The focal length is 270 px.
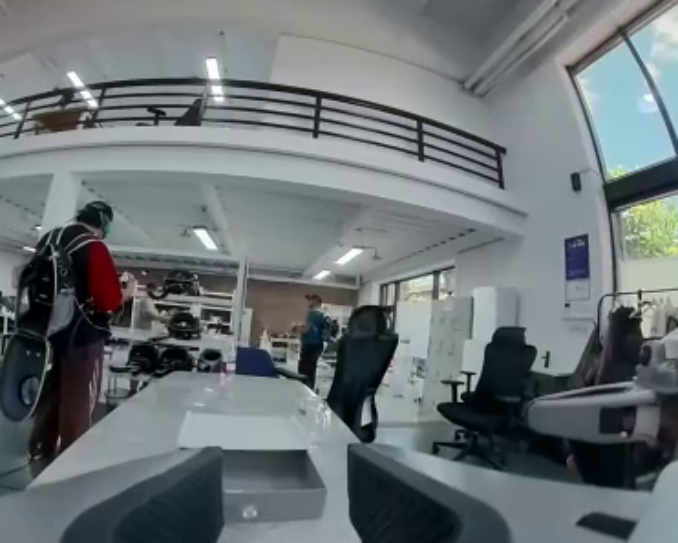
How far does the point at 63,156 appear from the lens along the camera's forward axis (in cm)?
199.7

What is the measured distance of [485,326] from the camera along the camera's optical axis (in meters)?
3.300

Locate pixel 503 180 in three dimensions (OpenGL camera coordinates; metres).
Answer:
(2.268, 1.288, -3.631)

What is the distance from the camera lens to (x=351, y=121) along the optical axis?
3.117 metres

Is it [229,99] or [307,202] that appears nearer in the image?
[229,99]

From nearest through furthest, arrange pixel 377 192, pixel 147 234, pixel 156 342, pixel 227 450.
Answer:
1. pixel 227 450
2. pixel 156 342
3. pixel 377 192
4. pixel 147 234

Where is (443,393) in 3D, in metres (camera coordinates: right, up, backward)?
(1.470, -1.617, -3.497)

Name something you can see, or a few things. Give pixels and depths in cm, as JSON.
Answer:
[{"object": "box", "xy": [273, 483], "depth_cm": 38.4}]

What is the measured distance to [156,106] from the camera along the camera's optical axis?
8.508 feet

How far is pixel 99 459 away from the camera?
0.308 metres

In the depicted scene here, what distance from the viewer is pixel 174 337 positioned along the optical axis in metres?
2.180

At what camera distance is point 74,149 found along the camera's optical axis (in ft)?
6.657

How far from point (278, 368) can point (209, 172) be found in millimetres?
1957

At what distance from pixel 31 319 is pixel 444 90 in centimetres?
498.8

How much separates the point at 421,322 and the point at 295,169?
3220mm

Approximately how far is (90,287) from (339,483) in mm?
1385

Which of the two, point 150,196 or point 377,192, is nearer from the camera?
point 377,192

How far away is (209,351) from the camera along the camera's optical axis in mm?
2483
